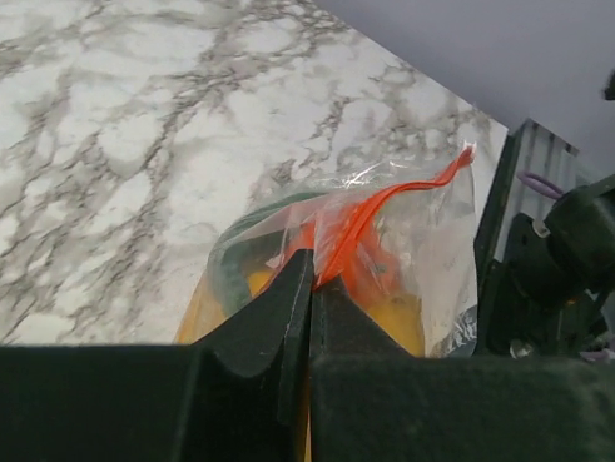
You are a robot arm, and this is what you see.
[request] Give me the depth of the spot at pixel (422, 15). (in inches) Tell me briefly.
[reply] Looking through the camera, the spot at pixel (422, 15) is about 26.4 in away.
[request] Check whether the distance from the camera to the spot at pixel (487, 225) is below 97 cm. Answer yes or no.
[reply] yes
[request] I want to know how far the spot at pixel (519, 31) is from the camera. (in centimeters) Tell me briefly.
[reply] The spot at pixel (519, 31) lies at roughly 63.1 cm from the camera.
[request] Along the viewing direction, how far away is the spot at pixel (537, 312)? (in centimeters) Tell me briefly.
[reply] The z-distance from the camera to the spot at pixel (537, 312) is 47.6 cm.
